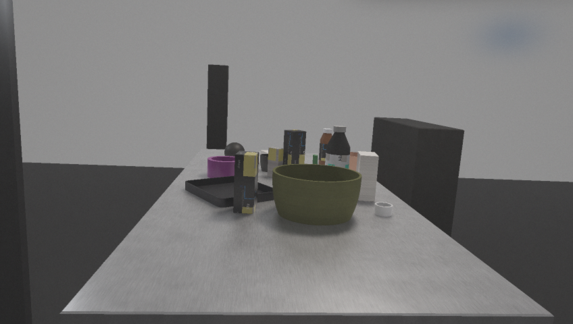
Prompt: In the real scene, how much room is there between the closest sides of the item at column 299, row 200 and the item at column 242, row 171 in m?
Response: 0.030

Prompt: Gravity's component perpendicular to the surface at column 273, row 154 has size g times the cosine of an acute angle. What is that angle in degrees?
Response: 90

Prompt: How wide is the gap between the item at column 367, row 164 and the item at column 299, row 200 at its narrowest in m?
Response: 0.068

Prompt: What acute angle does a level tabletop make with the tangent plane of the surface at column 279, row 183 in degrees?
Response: 88

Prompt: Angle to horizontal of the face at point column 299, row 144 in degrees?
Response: 90

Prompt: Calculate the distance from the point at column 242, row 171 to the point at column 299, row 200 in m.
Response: 0.128

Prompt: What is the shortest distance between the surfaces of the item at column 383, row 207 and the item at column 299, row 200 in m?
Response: 0.045

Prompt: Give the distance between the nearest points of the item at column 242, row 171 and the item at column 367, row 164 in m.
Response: 0.242

